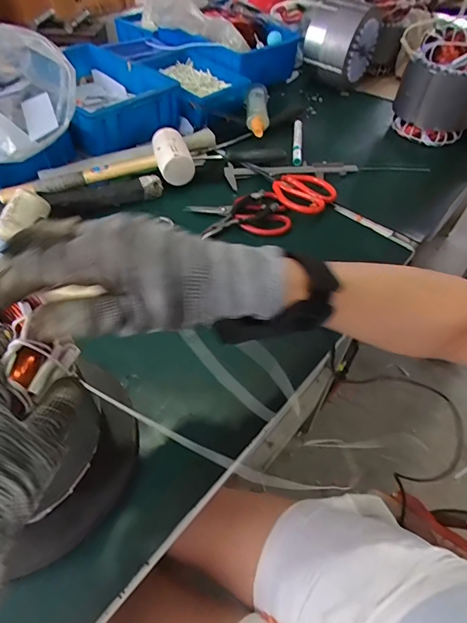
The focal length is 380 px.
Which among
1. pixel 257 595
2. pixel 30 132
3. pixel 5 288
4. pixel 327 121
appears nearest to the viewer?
pixel 5 288

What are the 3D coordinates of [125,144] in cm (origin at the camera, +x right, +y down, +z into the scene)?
(-18.5, -28.6, 66.0)

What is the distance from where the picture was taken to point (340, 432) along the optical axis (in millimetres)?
1101

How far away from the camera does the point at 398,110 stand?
854 mm

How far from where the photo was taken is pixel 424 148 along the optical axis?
740mm

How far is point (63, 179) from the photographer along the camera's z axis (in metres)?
0.58

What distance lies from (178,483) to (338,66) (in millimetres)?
865

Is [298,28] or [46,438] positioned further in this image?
[298,28]

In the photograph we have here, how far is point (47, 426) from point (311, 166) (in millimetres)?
610

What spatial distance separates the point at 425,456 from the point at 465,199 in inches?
44.48

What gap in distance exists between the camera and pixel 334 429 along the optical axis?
1.11 metres

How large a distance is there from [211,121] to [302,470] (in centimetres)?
88.2

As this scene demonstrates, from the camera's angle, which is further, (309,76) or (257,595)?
(309,76)

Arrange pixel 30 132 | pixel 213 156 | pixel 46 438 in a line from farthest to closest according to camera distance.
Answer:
1. pixel 213 156
2. pixel 30 132
3. pixel 46 438

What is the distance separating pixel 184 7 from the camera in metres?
0.75

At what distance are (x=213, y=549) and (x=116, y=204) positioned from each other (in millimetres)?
495

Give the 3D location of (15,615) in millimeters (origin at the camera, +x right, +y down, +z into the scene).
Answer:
(-153, 213, 270)

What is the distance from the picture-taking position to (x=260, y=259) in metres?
0.24

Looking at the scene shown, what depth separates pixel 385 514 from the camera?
0.54 metres

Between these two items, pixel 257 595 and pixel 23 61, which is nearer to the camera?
pixel 257 595

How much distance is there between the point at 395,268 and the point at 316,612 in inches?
14.85

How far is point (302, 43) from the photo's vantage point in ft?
2.71

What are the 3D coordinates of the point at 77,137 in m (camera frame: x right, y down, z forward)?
(-0.264, -0.294, 0.648)
